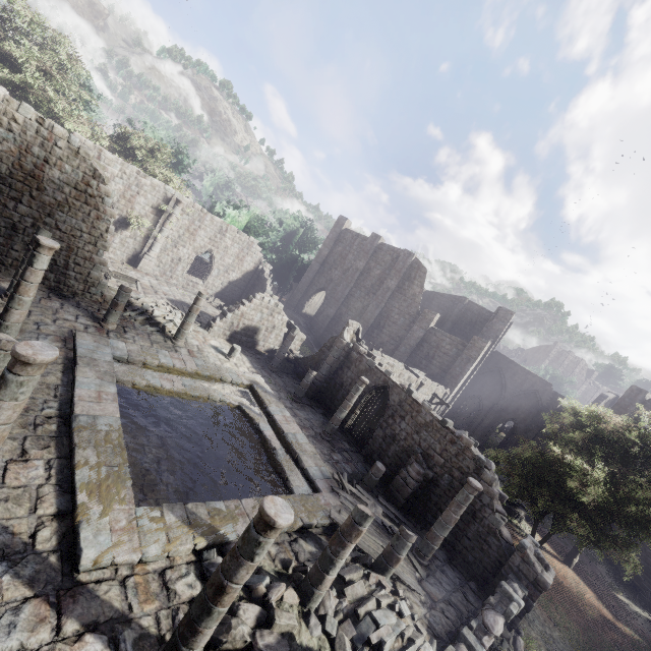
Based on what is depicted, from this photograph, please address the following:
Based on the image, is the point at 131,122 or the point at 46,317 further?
the point at 131,122

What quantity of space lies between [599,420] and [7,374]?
26054mm

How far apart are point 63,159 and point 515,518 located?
34.0 m

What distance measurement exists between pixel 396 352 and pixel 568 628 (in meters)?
20.5

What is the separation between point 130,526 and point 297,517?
17.1 feet

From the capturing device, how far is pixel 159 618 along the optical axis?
6.62 m

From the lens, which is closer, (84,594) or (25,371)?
(25,371)

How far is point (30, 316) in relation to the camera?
13.0 meters

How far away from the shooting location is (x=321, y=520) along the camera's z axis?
11469mm

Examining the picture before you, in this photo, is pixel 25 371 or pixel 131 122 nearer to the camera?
pixel 25 371

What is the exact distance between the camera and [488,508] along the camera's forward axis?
46.7 feet

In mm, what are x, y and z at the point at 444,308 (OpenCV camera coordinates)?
(14403, -2040, 39562)

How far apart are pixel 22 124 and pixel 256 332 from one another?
1572 cm

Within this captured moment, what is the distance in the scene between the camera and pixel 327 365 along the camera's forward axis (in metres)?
22.1

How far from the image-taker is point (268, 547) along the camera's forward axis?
17.7 ft

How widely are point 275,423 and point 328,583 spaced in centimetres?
839

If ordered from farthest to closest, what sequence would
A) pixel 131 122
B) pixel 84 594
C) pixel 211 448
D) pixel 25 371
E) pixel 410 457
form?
pixel 131 122, pixel 410 457, pixel 211 448, pixel 84 594, pixel 25 371

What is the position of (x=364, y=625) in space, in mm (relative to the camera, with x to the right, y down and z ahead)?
(1010, 7729, 8398)

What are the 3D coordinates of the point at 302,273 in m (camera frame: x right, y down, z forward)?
(-2.92, -6.69, 41.56)

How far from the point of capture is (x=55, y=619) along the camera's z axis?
5719 mm

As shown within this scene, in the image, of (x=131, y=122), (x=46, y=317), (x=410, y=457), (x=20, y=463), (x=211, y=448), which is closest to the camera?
(x=20, y=463)

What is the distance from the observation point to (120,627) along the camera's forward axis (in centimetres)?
615

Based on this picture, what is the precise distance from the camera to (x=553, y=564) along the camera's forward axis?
2069 centimetres
